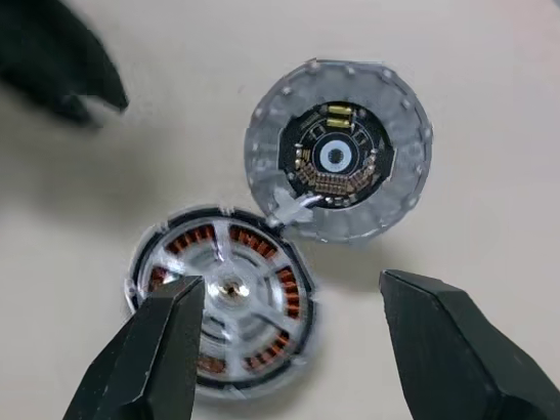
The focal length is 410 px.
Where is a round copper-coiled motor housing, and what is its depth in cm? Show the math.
Pixel: (223, 300)
Opposite edges: (164, 222), (293, 376)
Size in the image = sqrt((293 - 164)^2 + (376 - 222)^2) = 201 px
Physical size ≈ 9.8 cm
Distance from the camera = focal length * physical size / size in the image = 410 * 9.8 / 201 = 20.0 cm
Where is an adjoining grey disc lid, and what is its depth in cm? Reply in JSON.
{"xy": [337, 151], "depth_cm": 19.1}
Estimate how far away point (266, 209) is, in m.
0.203
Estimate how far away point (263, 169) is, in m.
0.198
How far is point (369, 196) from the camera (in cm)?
19.4
